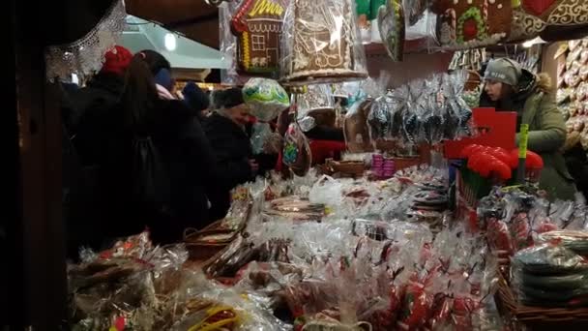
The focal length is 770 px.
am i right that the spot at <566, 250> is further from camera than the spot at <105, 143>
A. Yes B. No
B. No
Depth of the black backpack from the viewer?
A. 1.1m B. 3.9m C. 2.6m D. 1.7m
B. 3.9m
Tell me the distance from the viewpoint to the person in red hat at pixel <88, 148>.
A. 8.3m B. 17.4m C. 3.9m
C. 3.9m
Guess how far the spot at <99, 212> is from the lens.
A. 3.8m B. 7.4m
A. 3.8m
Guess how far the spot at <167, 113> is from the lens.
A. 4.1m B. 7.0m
A. 4.1m
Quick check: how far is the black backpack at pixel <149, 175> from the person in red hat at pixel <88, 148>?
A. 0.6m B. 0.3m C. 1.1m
B. 0.3m
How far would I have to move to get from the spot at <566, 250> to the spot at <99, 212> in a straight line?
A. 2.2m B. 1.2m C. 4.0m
A. 2.2m
